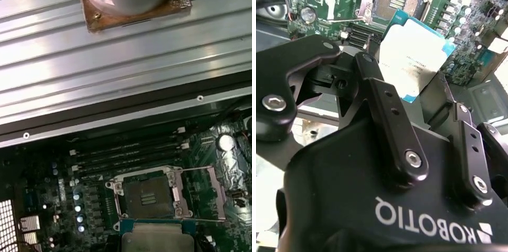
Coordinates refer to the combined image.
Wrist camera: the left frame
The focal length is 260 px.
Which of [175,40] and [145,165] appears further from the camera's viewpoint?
[175,40]

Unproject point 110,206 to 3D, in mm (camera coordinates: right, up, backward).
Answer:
(-21, -105, -333)

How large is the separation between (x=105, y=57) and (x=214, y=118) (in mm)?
180

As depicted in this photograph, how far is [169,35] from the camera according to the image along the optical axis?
0.380 meters

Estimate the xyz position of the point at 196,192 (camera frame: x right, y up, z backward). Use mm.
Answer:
(91, -85, -328)

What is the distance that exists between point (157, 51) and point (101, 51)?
8.3cm

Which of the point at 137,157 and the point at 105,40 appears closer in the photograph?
the point at 137,157

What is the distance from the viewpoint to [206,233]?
32.0 cm

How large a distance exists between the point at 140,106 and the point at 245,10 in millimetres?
290

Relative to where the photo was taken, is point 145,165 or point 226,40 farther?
point 226,40

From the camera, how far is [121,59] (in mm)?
381

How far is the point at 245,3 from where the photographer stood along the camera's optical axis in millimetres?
378

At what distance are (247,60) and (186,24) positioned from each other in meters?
0.104

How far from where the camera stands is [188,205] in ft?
1.071

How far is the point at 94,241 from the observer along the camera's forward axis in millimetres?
329

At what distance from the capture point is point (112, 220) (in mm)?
330

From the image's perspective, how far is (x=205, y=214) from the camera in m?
0.323

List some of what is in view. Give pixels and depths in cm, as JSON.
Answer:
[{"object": "cpu cover", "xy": [217, 194], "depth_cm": 28.5}]
